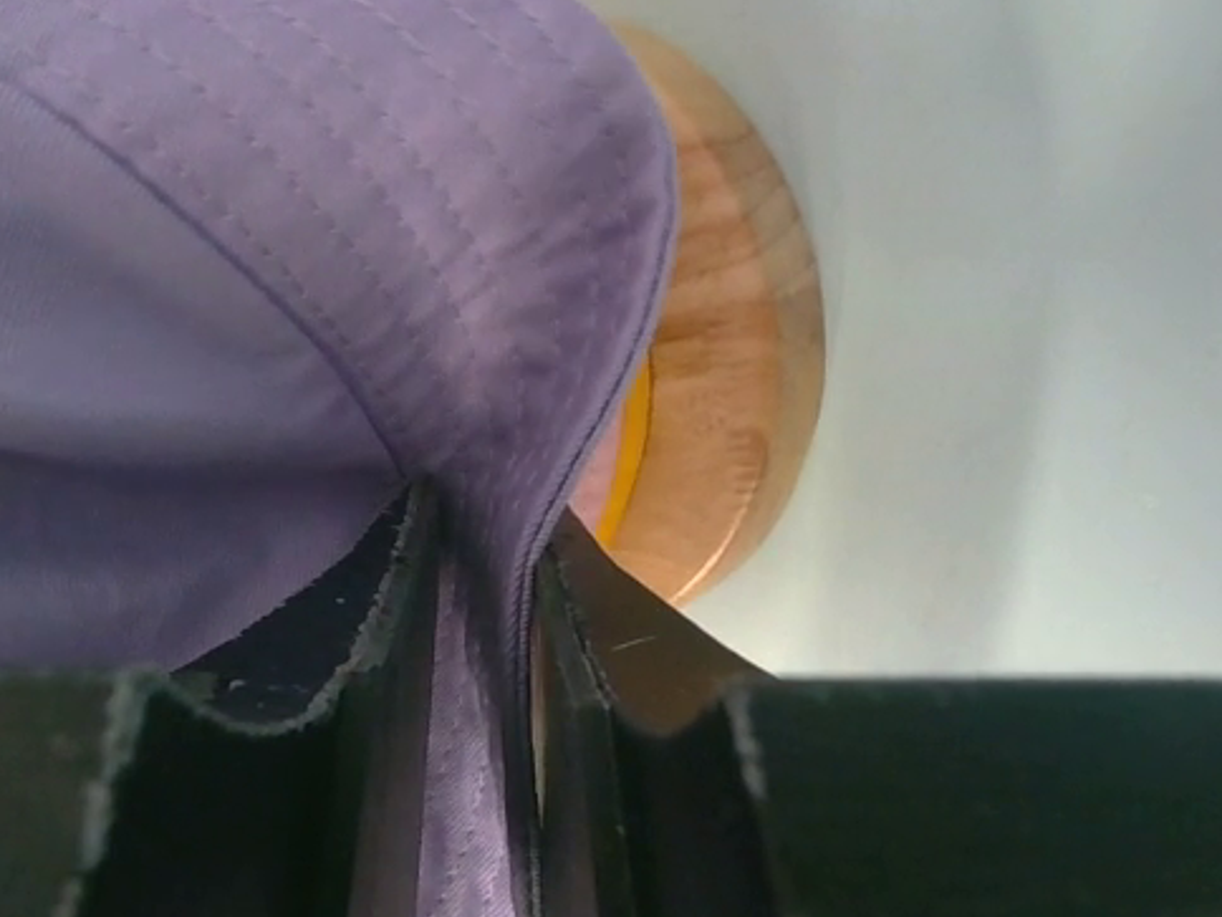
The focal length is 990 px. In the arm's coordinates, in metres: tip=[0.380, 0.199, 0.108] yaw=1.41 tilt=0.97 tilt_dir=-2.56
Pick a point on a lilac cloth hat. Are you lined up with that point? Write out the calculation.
Lilac cloth hat: at (147, 203)
Where the gripper would land if lowered straight down: (737, 407)
Error right in the picture: about -0.042 m
Error up in the picture: about 0.044 m
Picture right, in the arm's axes = (cos(yaw), sin(yaw)) = (cos(1.41), sin(1.41)) = (0.160, 0.987)
Picture up, in the arm's axes = (-sin(yaw), cos(yaw)) = (-0.987, 0.160)
Move = error right * picture right + error up * picture up = -0.042 * (0.160, 0.987) + 0.044 * (-0.987, 0.160) = (-0.050, -0.034) m
Target = tip + move = (0.380, 0.199) + (-0.050, -0.034) = (0.330, 0.165) m
Distance to move = sqrt((-0.050)^2 + (-0.034)^2) = 0.060 m
Lined up (within 0.02 m)? 0.060 >= 0.02, so no
